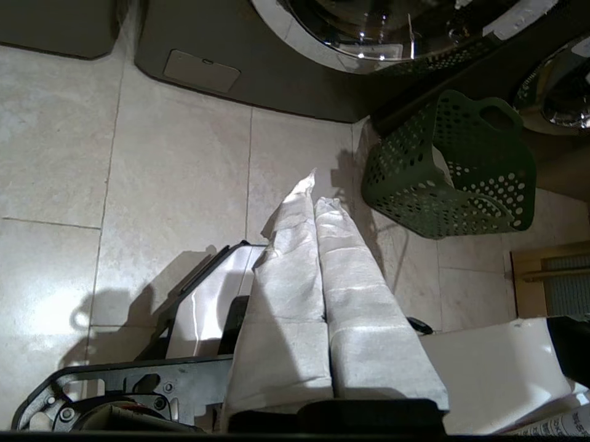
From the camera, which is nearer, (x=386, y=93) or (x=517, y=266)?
(x=386, y=93)

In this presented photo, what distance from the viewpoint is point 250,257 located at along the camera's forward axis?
747 mm

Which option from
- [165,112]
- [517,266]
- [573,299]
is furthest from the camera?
[517,266]

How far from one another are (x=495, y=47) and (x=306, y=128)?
0.513m

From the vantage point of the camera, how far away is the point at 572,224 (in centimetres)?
177.8

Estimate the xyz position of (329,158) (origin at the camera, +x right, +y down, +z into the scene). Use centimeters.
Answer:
(9.9, -18.8, 121.5)

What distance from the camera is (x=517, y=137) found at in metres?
1.144

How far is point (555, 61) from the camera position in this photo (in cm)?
92.1

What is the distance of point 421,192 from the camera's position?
105.2cm

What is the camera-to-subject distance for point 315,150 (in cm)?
119.7

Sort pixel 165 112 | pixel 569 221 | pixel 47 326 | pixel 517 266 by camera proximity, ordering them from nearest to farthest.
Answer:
pixel 47 326 < pixel 165 112 < pixel 517 266 < pixel 569 221

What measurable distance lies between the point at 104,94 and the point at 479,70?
2.960 feet

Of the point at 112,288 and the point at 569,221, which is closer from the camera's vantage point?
the point at 112,288

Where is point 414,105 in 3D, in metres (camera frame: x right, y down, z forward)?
(0.334, -0.326, 1.153)

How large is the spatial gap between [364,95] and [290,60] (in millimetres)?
274

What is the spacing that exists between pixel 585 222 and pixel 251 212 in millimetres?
1605

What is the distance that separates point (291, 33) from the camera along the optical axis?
0.800 meters

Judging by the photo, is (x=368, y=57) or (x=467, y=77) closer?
(x=368, y=57)

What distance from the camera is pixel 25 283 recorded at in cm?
78.0

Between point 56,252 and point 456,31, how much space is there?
0.964m

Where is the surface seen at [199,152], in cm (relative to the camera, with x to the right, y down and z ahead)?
(-24.6, -17.4, 101.7)

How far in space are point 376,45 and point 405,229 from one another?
627 mm

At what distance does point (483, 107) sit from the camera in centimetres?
107.6
